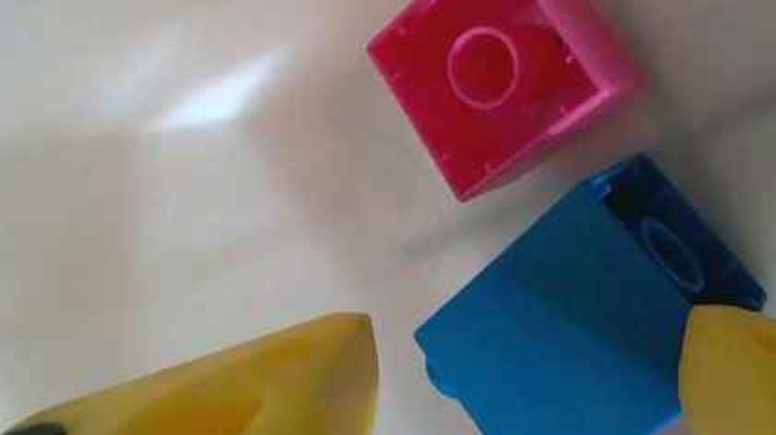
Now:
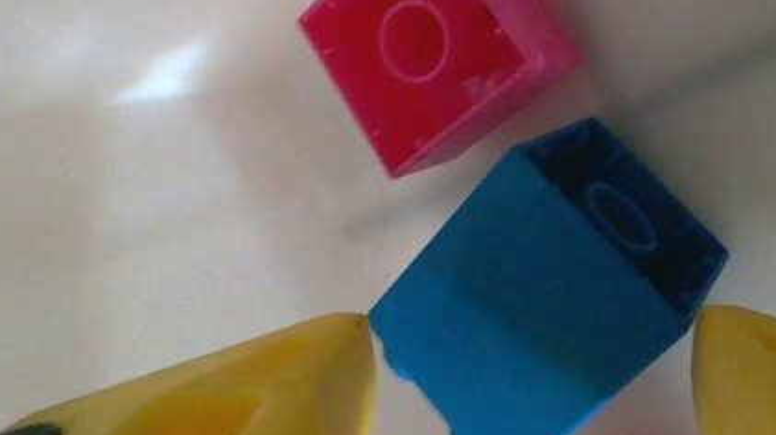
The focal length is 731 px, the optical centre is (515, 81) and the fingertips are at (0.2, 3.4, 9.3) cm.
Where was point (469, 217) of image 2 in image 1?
[528, 244]
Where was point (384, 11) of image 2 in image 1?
[453, 39]
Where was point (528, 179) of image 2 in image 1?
[587, 210]
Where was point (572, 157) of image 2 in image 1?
[626, 192]
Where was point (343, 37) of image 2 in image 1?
[412, 63]
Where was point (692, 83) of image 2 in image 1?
[752, 111]
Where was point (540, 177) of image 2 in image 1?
[600, 209]
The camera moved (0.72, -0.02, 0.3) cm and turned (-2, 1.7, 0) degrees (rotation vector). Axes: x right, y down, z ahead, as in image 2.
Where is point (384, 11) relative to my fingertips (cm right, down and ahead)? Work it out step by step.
Match in image 1: (453, 39)
Lens distortion: small
With the camera's turn undone = (453, 39) rotated by (2, -1.7, 0) degrees = (431, 13)
Disparity in x = 431 − 384 = 47 px
Pixels from centre = 431 − 515 = -84 px
Depth = (focal length × move right − pixels from centre × move ahead) ÷ disparity = (731 × 0.72 − (-84) × 0.3) ÷ 47 = (526.32 − (-25.2)) ÷ 47 = 551.52 ÷ 47 = 11.7 cm
Right of the camera = (x − centre x) × depth ÷ focal length = (384 − 515) × 11.7 ÷ 731 = -2.1 cm
Down from the camera = (y − centre y) × depth ÷ focal length = (11 − 81) × 11.7 ÷ 731 = -1.1 cm
From the fingertips = (right, down, depth) − fingertips = (-2.1, -1.1, 11.7) − (0.2, 3.4, 9.3) = (-2.3, -4.5, 2.4) cm
Between the fingers? no
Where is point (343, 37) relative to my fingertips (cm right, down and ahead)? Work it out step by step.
Match in image 1: (412, 63)
Lens distortion: small
With the camera's turn undone = (412, 63) rotated by (2, -1.7, 0) degrees = (390, 37)
Disparity in x = 390 − 343 = 47 px
Pixels from centre = 390 − 515 = -125 px
Depth = (focal length × move right − pixels from centre × move ahead) ÷ disparity = (731 × 0.72 − (-125) × 0.3) ÷ 47 = (526.32 − (-37.5)) ÷ 47 = 563.82 ÷ 47 = 12.0 cm
Right of the camera = (x − centre x) × depth ÷ focal length = (343 − 515) × 12.0 ÷ 731 = -2.8 cm
Down from the camera = (y − centre y) × depth ÷ focal length = (37 − 81) × 12.0 ÷ 731 = -0.7 cm
From the fingertips = (right, down, depth) − fingertips = (-2.8, -0.7, 12.0) − (0.2, 3.4, 9.3) = (-3.0, -4.1, 2.7) cm
Between the fingers? no
